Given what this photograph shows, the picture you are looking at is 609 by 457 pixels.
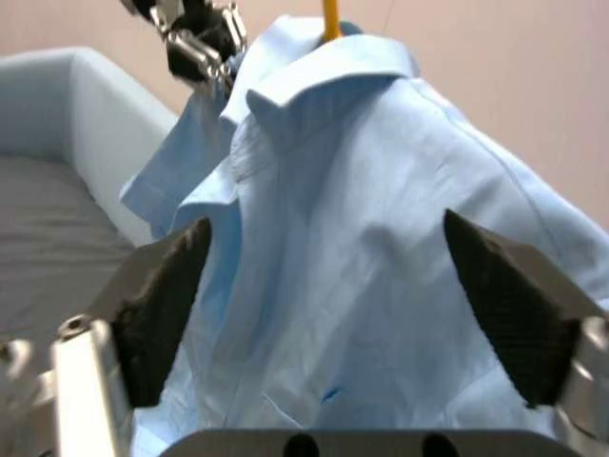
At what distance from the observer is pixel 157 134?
988 millimetres
